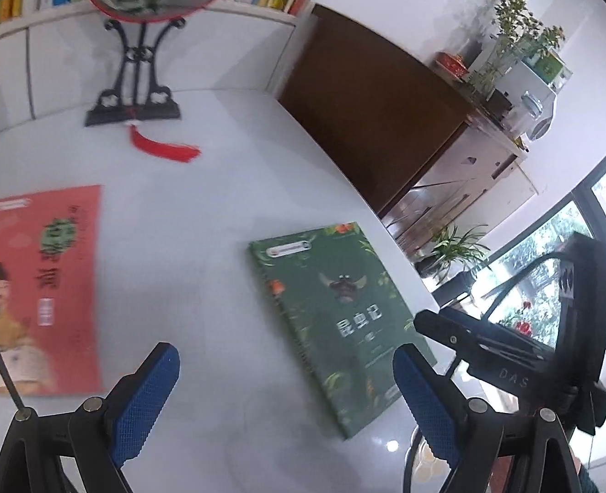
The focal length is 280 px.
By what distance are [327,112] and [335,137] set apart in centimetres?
5.5

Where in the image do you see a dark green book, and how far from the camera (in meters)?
(335, 317), 0.282 meters

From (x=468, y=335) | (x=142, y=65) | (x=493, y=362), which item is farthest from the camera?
(x=142, y=65)

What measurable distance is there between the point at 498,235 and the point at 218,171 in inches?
64.73

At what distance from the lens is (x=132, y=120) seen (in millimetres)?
336

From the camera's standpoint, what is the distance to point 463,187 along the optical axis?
0.732m

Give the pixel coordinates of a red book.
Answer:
[35,292]

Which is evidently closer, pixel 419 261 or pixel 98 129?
pixel 98 129

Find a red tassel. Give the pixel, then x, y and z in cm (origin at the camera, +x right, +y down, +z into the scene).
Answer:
[163,145], at (-18.7, -14.1, 33.4)

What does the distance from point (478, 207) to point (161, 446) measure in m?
1.671

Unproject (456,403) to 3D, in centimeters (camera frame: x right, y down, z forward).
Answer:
(4.7, 4.5, 6.5)

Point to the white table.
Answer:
[203, 219]

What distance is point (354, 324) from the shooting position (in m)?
0.289

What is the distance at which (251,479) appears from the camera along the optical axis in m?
0.173

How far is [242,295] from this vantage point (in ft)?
0.887

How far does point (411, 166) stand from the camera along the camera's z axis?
0.407 meters

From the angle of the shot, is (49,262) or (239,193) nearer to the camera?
(49,262)

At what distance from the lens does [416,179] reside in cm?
41.3

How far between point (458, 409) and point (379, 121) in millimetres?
449

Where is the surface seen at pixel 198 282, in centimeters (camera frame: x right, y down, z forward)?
(-10.1, 3.4, 25.8)

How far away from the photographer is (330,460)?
0.209 metres
